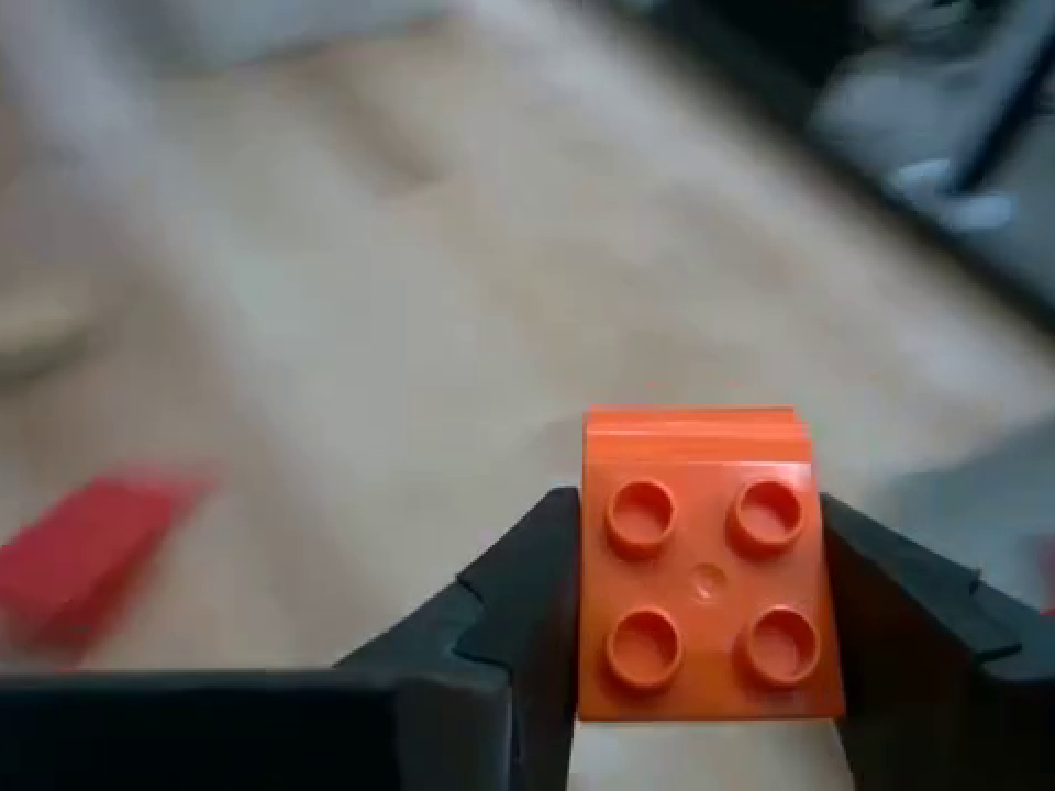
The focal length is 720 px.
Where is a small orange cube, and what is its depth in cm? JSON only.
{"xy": [704, 559], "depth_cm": 8.7}
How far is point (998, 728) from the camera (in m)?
0.05
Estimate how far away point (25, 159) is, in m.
0.31
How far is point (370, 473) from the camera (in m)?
0.25
